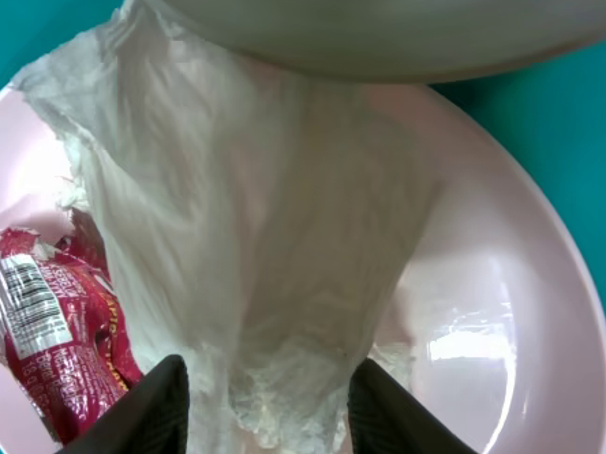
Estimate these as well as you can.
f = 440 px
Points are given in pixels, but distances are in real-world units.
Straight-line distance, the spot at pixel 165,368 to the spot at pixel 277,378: 4 cm.
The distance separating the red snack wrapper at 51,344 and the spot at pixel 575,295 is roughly 15 cm.
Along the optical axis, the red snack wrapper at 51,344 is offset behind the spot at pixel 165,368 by 5 cm.
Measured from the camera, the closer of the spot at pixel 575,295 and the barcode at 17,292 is the spot at pixel 575,295.
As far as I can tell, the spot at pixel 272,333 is 11 cm from the camera.
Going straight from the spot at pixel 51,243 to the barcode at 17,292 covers 2 cm.
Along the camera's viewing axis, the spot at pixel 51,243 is 13 cm out.
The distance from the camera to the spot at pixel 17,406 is 15 cm.
